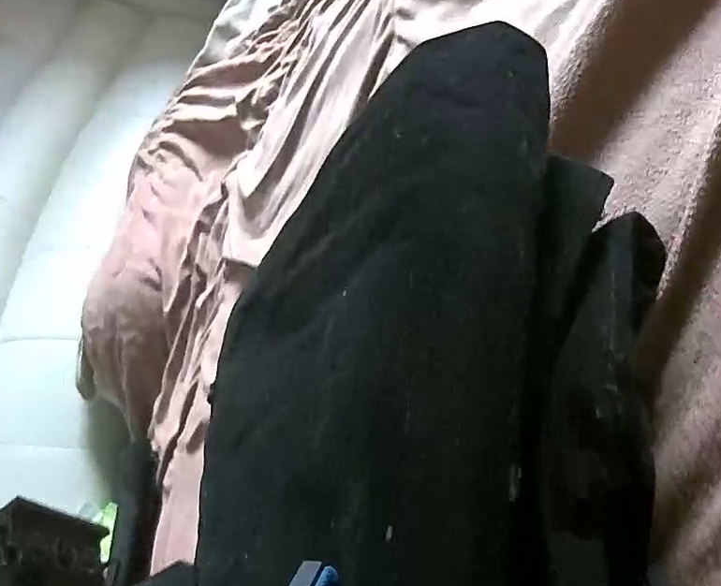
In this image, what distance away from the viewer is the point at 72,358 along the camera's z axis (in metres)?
1.145

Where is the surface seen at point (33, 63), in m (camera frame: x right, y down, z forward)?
(-0.962, -0.709, 1.442)

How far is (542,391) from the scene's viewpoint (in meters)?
0.115

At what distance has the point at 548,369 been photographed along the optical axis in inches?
4.63

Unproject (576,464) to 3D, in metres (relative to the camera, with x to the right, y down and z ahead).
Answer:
(0.041, 0.033, 0.105)

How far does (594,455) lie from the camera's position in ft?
0.342

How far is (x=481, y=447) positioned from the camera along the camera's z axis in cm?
10.9

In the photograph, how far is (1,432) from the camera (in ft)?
3.356

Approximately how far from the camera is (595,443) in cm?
10.5

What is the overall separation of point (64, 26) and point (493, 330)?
1898 millimetres

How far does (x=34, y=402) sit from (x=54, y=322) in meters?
0.180

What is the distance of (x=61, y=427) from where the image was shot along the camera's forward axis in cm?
107.3
